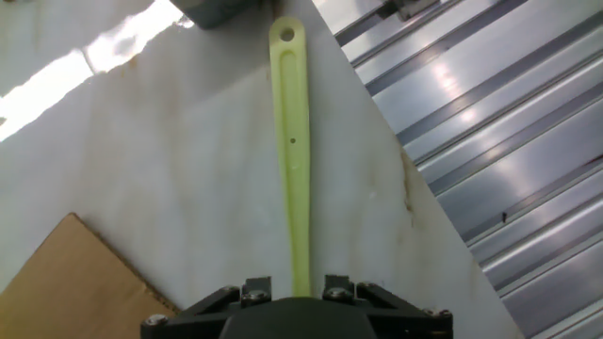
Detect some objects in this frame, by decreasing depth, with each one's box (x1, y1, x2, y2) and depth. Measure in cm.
1. brown cardboard piece: [0, 214, 177, 339], 29.6 cm
2. yellow-green plastic handle: [269, 17, 311, 297], 28.3 cm

